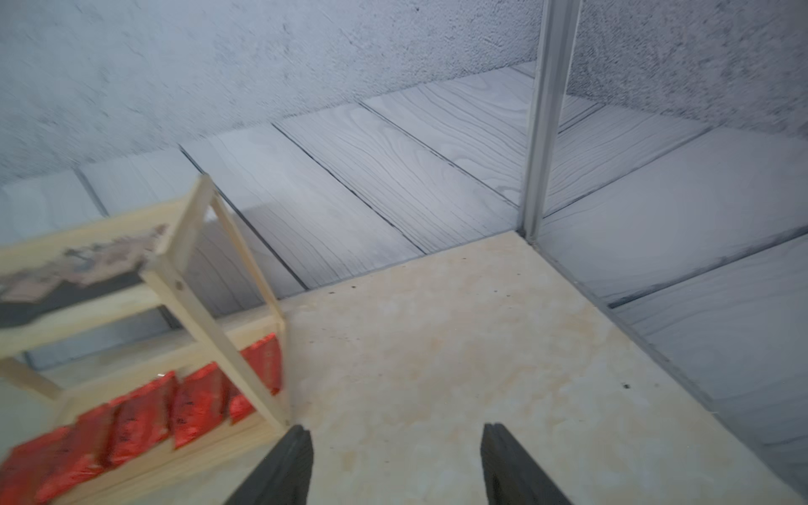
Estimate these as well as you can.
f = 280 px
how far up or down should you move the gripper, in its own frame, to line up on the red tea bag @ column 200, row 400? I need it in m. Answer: You'd move 0.175 metres down.
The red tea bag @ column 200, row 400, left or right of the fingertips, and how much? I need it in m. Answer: Roughly 0.222 metres left.
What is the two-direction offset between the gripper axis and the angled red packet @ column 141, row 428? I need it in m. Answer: Go 0.278 metres left and 0.190 metres down.
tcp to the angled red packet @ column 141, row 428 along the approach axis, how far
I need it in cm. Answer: Close to 13.5 centimetres.
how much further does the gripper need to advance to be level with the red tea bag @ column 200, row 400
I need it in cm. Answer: Something like 15.6 centimetres.
